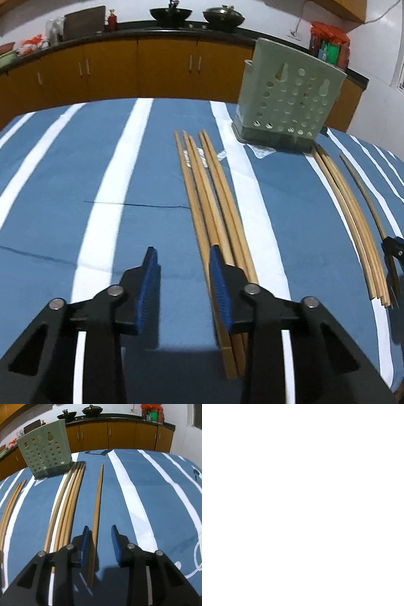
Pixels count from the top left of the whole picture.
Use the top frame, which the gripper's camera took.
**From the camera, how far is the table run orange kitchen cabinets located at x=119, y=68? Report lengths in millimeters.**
The camera is 1055 mm from the table run orange kitchen cabinets located at x=119, y=68.

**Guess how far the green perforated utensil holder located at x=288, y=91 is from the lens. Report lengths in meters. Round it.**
It's roughly 0.21 m from the lens.

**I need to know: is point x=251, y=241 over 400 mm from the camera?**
no

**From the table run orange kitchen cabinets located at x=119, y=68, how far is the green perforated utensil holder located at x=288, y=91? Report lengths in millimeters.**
Straight line: 1321 mm.

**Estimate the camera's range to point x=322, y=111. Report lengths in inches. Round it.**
Around 9 in.

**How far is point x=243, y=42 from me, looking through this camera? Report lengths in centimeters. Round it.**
101 cm from the camera.

